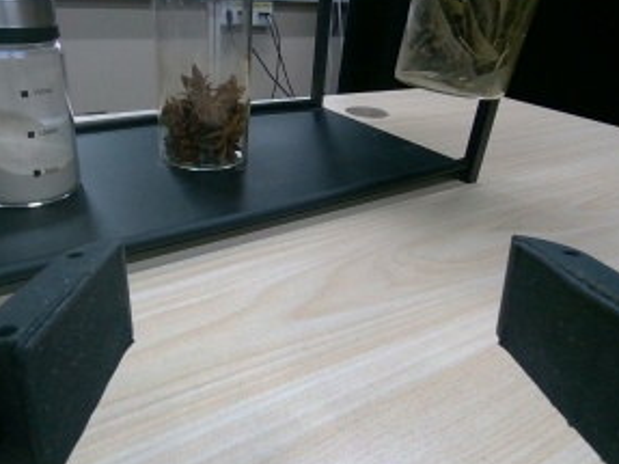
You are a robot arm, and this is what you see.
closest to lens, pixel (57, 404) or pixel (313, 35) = pixel (57, 404)
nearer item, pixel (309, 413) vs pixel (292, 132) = pixel (309, 413)
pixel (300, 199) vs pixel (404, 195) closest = pixel (300, 199)
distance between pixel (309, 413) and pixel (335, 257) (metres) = 0.103
